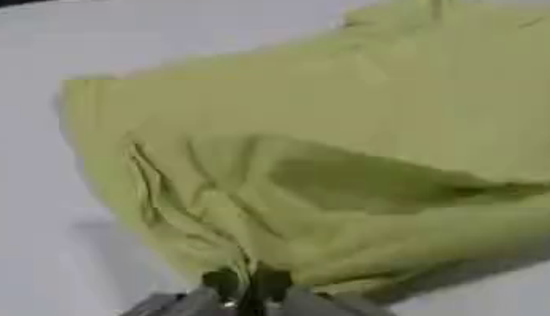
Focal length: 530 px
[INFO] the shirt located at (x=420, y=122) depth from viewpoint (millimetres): 385
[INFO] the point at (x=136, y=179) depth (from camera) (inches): 11.9
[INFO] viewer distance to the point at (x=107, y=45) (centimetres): 50.2
